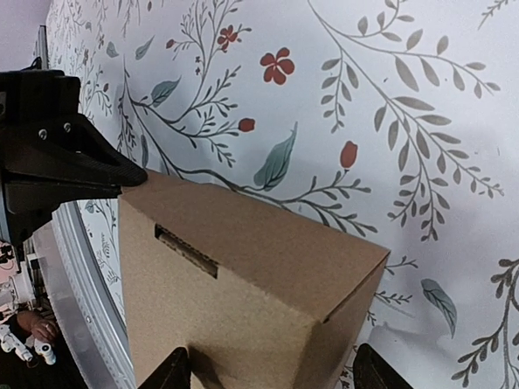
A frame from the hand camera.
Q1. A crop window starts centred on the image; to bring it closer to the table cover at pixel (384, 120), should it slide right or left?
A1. Right

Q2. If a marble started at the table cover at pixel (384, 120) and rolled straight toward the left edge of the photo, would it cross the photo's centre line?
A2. Yes

